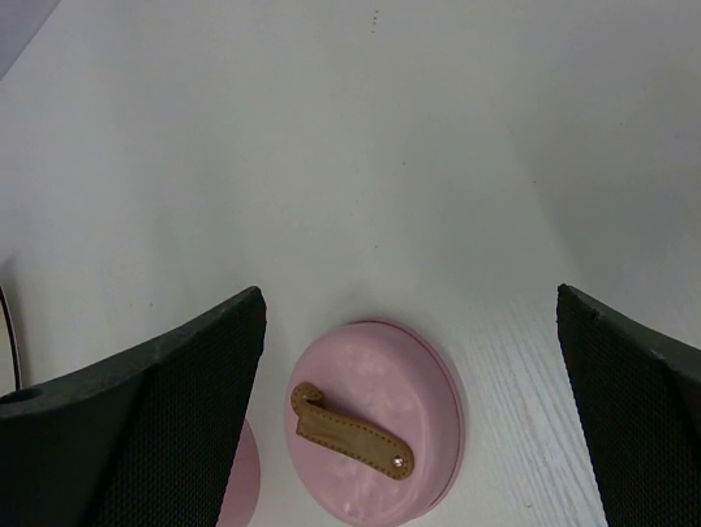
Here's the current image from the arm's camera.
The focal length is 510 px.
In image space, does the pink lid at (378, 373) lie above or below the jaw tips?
Below
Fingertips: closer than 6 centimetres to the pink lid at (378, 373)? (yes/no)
No
